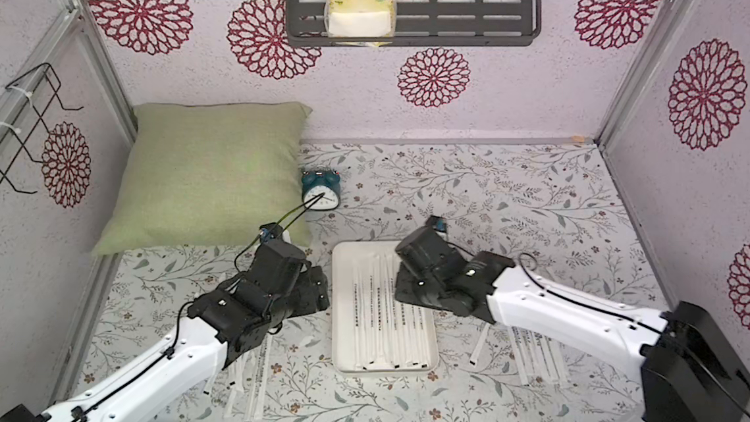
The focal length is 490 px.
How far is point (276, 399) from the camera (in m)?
0.847
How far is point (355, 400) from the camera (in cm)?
84.6
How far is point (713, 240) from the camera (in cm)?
92.1
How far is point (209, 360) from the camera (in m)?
0.541
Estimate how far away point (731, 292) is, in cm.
87.5
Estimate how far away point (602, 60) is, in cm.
112.5
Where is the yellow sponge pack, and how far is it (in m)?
(357, 13), 0.921 m
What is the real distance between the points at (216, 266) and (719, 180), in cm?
98.3
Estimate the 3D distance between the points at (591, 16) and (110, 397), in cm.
109.5
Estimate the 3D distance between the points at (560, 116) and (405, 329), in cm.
69.5
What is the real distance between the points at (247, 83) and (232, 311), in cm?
70.1
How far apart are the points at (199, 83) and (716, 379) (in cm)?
107.1
